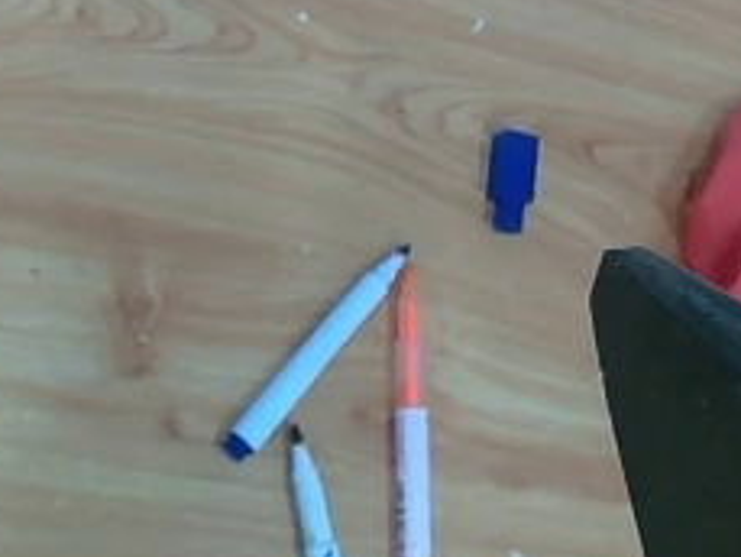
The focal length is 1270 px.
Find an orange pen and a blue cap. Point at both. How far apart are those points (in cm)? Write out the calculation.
Orange pen: pixel (415, 451), depth ≈ 38.3 cm
Blue cap: pixel (516, 150), depth ≈ 41.9 cm
Difference across the image ≈ 9.8 cm
Depth difference = 41.9 - 38.3 = 3.6 cm
Straight-line distance = √(difference across the image² + depth difference²) = √(9.8² + 3.6²) = 10.4 cm
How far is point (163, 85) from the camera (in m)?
0.403
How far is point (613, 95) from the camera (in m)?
0.447
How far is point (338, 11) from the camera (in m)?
0.428
